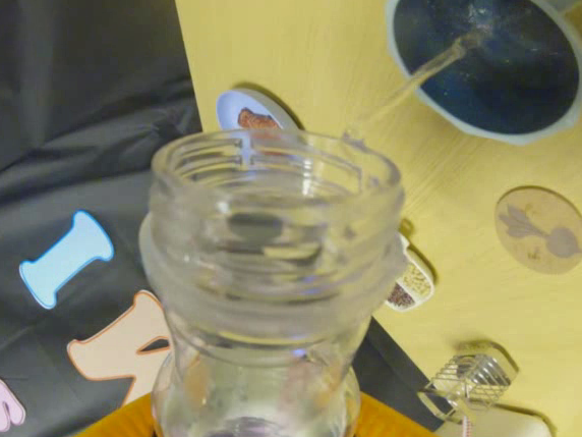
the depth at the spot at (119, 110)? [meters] Roughly 0.842 meters from the viewpoint.
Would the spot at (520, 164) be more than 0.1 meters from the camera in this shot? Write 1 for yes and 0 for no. 1
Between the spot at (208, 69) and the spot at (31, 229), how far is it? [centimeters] Just about 71.4 centimeters.
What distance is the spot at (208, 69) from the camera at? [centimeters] Looks like 44.9 centimeters.
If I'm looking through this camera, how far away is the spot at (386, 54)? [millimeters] About 215 millimeters from the camera.
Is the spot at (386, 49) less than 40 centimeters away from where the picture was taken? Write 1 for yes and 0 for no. 1
